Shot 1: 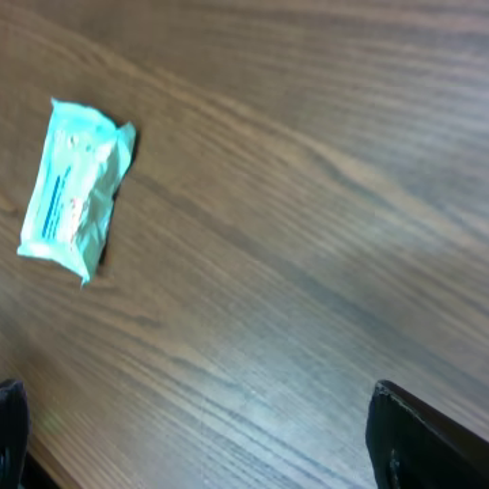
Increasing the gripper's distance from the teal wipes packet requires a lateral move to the right.
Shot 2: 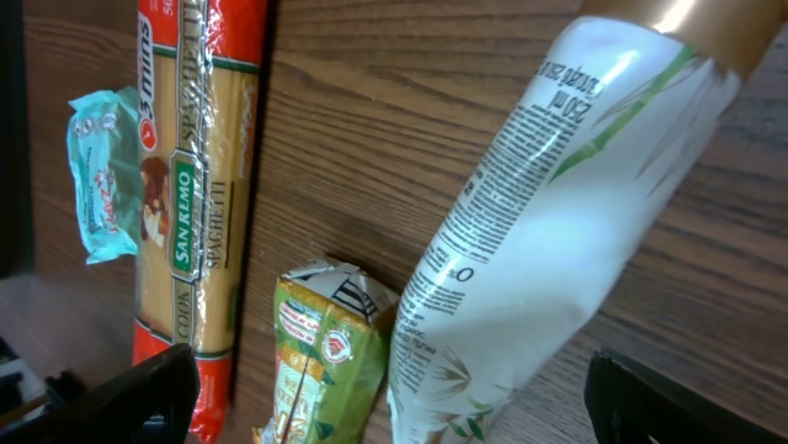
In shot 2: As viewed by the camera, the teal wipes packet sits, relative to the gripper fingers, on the left.
